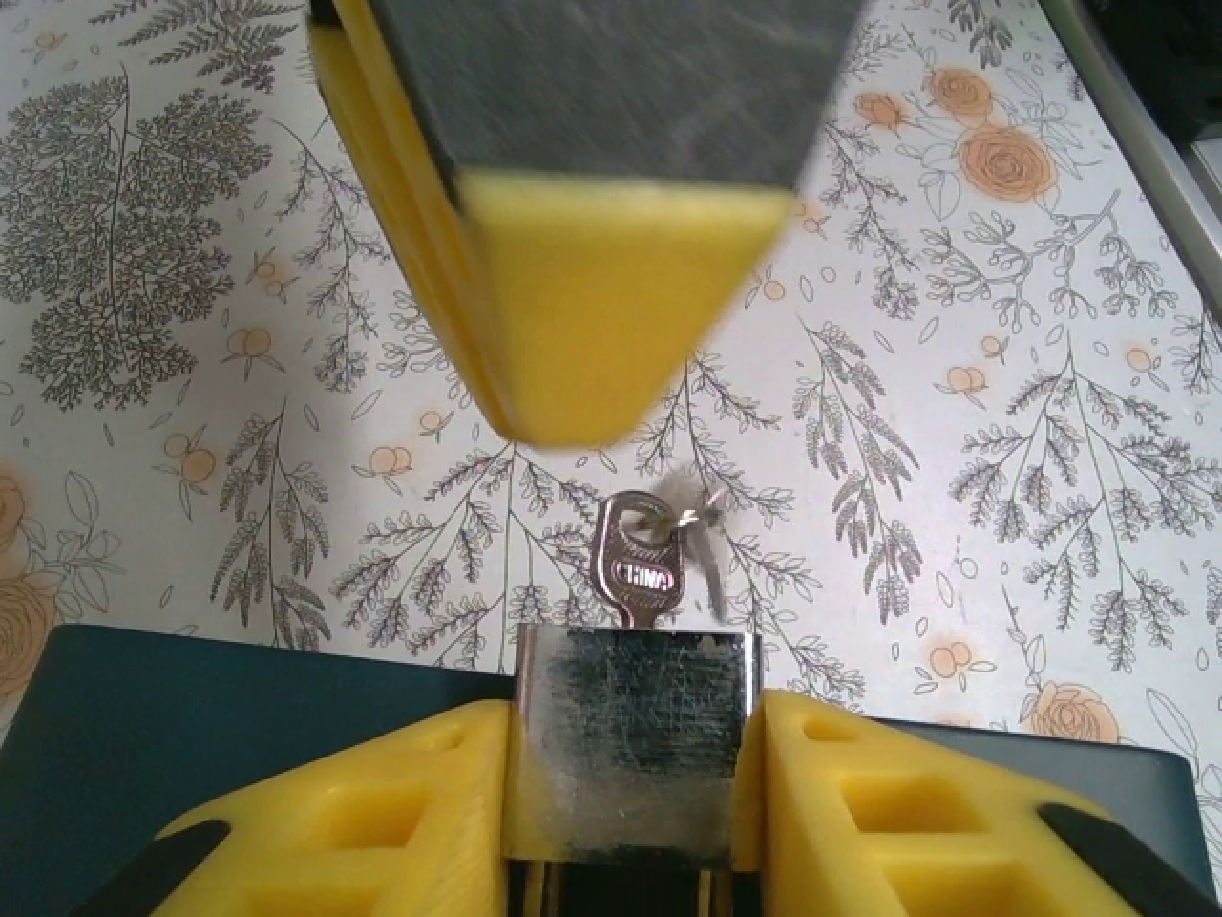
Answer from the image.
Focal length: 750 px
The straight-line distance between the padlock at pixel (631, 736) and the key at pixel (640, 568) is 0.022 m.
